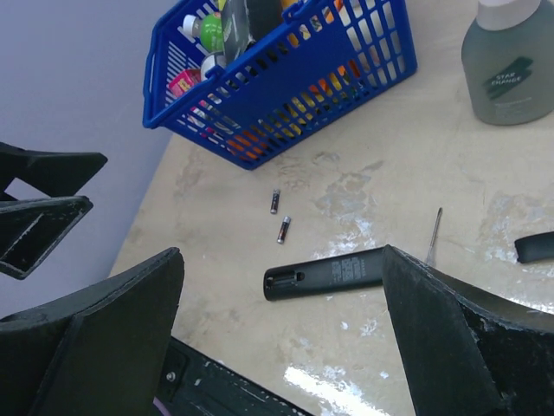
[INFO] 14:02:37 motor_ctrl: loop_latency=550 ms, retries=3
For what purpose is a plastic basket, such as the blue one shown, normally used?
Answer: Storing and carrying items
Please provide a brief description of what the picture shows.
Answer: A dark gripper is positioned above a pale, worn surface holding a blue basket of assorted items, a translucent bottle, two small batteries and a long black object.
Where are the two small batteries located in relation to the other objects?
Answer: The batteries lie on the pale surface between the blue basket and the long black object.
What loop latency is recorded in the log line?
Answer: 550 ms
What's the approach-axis offset to the batteries at (283, 229) from the fingertips? (in centimeters)
Answer: 23.4 cm
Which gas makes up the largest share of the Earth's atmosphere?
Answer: Nitrogen
